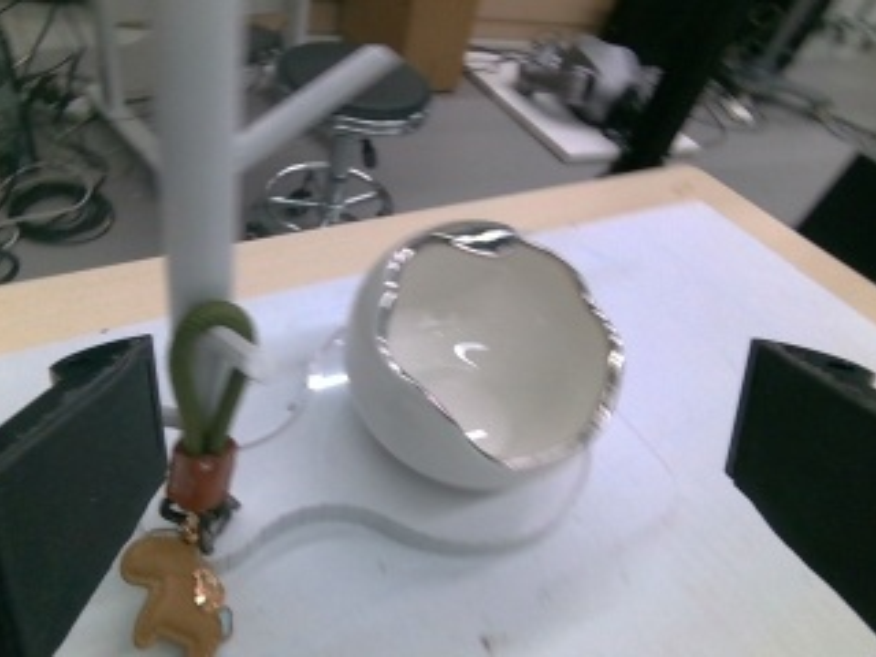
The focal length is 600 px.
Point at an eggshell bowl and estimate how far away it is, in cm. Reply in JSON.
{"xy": [485, 349], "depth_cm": 33.1}
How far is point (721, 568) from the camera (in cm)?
32.0
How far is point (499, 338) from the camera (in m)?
0.330
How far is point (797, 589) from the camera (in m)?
0.319
